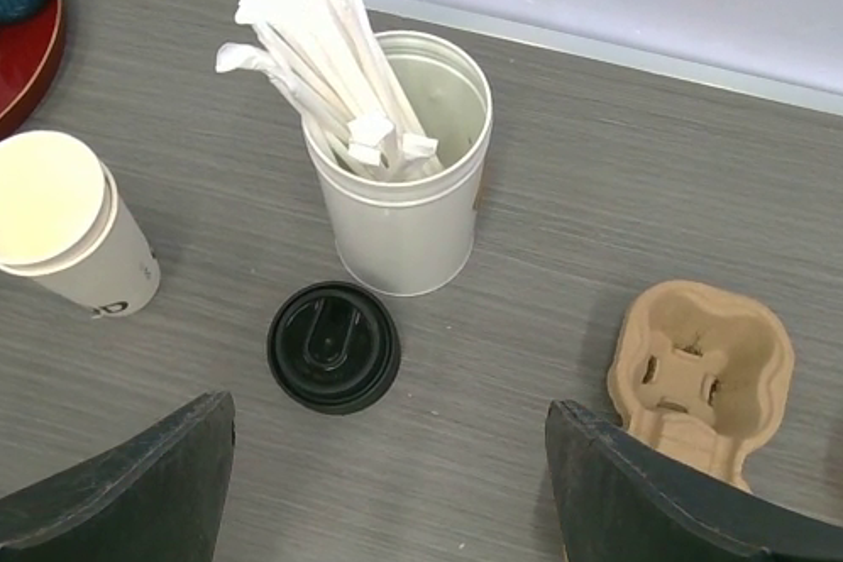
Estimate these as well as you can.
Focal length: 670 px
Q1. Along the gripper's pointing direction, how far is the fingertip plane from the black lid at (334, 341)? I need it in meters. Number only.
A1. 0.197

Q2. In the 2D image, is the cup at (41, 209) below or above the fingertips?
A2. Above

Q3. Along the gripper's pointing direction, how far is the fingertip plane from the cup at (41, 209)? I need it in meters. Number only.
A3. 0.219

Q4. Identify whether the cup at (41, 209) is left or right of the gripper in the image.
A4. left

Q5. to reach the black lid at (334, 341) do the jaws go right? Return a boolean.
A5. False

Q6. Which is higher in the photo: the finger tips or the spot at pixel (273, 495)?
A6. The finger tips

